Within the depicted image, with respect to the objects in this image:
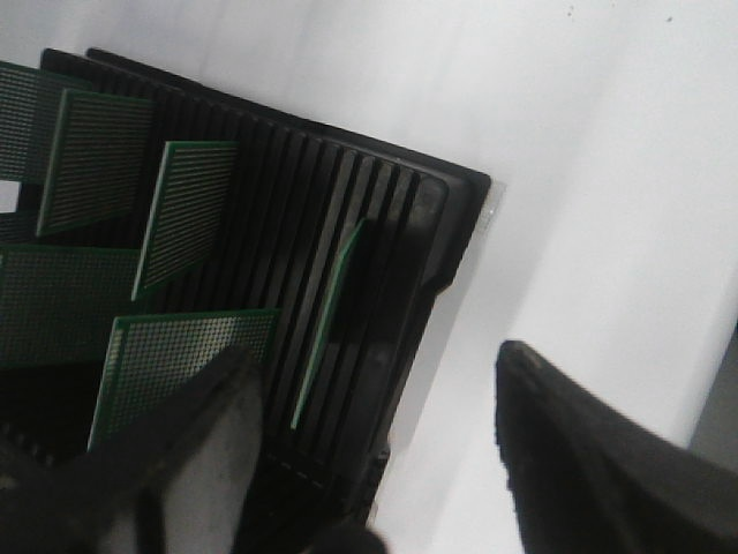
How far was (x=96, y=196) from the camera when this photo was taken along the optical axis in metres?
0.264

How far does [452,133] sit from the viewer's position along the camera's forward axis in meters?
0.264

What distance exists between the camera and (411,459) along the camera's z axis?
0.269 m

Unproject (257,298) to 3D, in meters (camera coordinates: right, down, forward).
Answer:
(-0.054, 0.023, 0.272)

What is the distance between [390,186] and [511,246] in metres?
0.061

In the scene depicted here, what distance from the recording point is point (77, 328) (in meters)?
0.279

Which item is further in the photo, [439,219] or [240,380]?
[439,219]

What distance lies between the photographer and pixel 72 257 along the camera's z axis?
26.5cm

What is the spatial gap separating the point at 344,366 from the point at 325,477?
2.19 inches

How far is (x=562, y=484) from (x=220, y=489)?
0.054 m

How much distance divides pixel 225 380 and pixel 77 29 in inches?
13.72

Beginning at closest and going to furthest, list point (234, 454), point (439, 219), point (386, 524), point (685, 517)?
point (685, 517) → point (234, 454) → point (439, 219) → point (386, 524)

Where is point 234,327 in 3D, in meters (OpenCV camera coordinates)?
(-0.060, 0.034, 0.253)

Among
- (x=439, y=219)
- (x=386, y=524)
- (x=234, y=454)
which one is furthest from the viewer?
(x=386, y=524)

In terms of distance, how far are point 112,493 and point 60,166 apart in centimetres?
19.7

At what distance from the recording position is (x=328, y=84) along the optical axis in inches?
11.45

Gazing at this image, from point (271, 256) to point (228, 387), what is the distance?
6.70 inches

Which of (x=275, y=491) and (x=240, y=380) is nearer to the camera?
(x=240, y=380)

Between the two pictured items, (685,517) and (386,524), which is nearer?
(685,517)

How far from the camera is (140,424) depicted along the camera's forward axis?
8.5cm

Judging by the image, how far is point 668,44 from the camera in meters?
0.230

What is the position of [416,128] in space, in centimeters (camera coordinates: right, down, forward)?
(2.3, -5.9, 27.1)

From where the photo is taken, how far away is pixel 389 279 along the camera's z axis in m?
0.242
